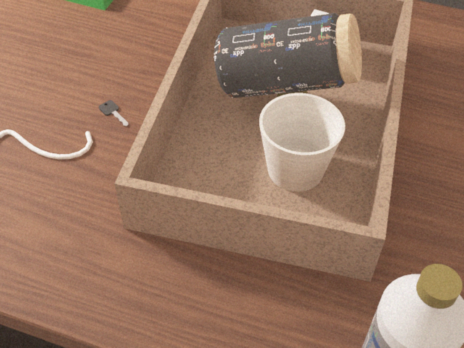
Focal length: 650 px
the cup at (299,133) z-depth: 73.5 centimetres
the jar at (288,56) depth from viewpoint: 69.4 centimetres
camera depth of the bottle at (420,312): 47.8 centimetres
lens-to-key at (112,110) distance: 79.1 centimetres
